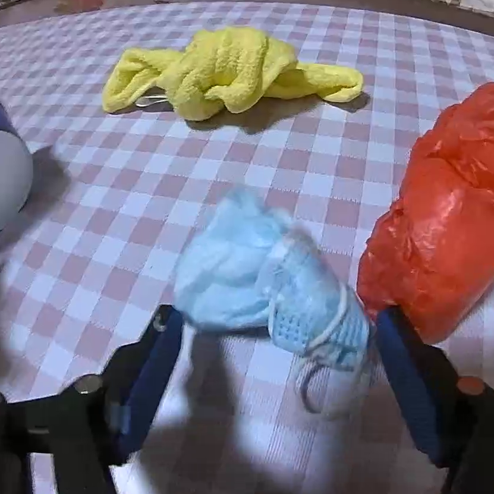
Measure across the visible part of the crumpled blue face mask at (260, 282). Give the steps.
Real size ~ 6.8 cm
Opposite edges: (192, 238), (366, 352)
Apparent size = sqrt((366 - 192)**2 + (352 - 238)**2) = 208 px
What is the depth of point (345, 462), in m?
0.100
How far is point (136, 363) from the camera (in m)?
0.078
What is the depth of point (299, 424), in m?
0.110
